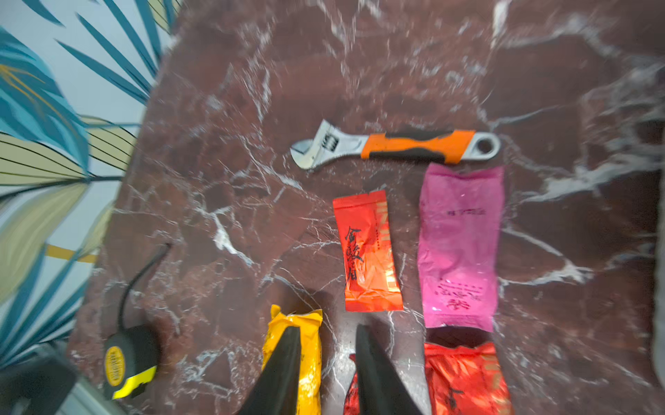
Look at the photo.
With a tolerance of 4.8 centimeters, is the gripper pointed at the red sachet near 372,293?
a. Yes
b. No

b.

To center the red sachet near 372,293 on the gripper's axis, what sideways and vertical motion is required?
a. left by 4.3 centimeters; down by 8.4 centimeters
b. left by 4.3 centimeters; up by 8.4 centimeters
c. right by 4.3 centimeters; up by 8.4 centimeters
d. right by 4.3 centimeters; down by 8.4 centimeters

d.

